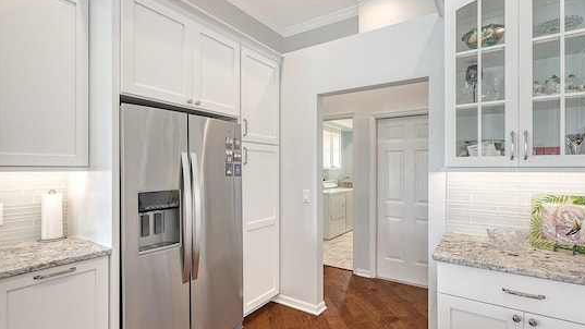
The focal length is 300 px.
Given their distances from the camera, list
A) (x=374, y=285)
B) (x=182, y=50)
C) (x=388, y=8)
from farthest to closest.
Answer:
(x=374, y=285)
(x=388, y=8)
(x=182, y=50)

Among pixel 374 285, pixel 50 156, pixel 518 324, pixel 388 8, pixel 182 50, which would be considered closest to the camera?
pixel 518 324

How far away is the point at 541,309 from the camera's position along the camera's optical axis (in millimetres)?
1286

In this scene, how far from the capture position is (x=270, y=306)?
2.84 metres

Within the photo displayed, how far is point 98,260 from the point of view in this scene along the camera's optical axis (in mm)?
1683

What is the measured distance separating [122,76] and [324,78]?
59.9 inches

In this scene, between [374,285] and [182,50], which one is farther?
[374,285]

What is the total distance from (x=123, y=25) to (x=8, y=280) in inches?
54.4

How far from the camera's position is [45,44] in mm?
1706

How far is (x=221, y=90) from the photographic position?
2.30 meters

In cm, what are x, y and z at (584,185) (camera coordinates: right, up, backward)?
(171, -12, -162)

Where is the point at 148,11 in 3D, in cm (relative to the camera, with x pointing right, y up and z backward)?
(-86, 92, -185)

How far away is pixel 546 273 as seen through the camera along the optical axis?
1.27 meters

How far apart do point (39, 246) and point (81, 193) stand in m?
0.35

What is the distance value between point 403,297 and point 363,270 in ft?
2.33

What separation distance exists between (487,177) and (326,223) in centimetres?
375

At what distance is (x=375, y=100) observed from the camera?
3.55 metres

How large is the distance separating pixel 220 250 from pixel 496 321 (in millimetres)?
1752

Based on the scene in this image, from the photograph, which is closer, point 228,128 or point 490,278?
point 490,278

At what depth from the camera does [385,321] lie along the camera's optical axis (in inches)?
100

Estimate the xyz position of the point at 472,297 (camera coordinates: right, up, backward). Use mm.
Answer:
(928, -686, -1458)

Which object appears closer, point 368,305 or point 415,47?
point 415,47

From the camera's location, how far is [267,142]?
2.71 metres
